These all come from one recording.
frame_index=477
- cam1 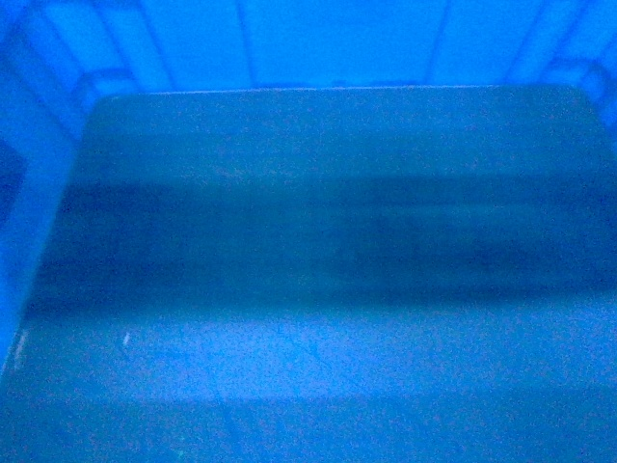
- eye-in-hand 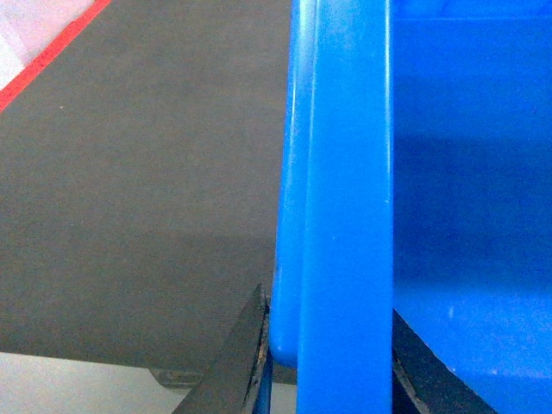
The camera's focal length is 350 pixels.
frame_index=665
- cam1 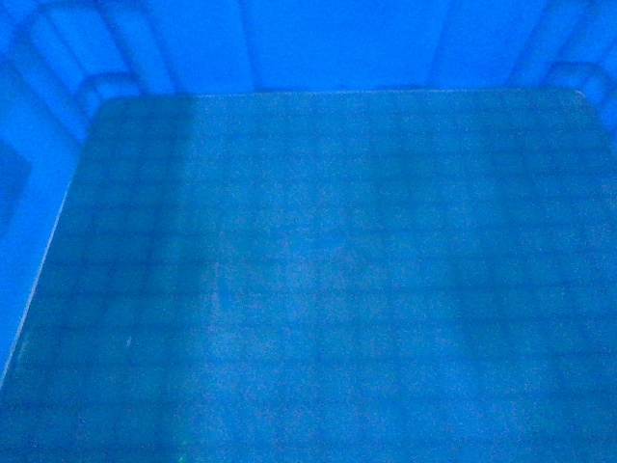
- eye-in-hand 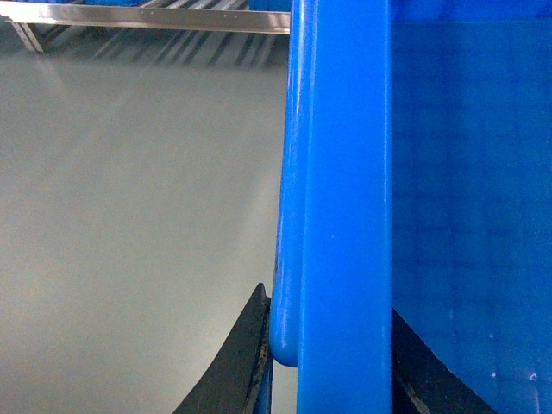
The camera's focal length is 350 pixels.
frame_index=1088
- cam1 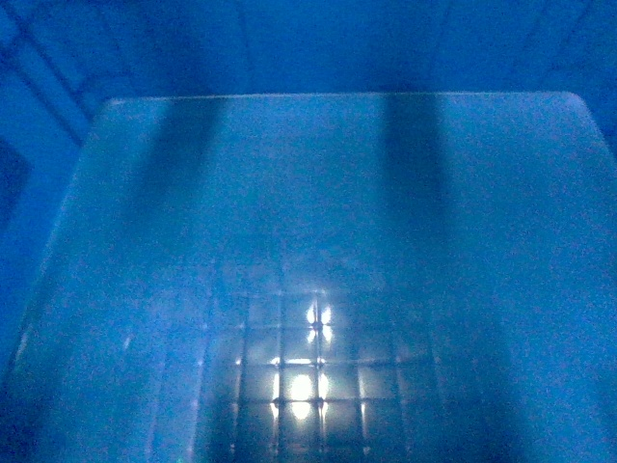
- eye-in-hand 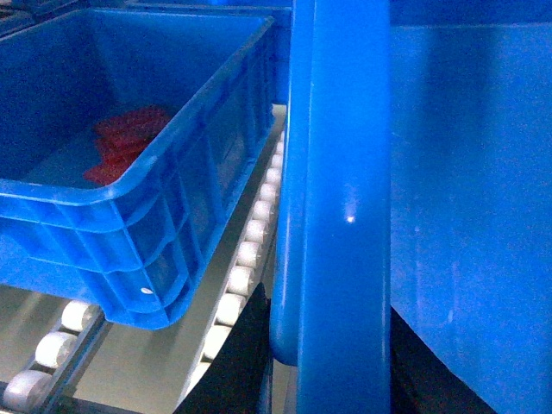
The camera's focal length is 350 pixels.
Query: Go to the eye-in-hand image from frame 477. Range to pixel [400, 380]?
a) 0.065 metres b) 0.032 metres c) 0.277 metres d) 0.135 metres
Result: a
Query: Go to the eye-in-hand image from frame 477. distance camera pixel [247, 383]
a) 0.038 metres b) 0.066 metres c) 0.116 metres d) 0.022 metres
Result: b
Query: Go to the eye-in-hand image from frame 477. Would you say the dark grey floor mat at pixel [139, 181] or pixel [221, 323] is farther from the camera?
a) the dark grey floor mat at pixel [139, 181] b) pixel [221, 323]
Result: a
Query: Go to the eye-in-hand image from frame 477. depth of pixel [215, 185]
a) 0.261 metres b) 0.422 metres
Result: b
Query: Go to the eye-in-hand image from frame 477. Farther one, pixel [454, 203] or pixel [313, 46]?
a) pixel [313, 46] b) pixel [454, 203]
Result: b
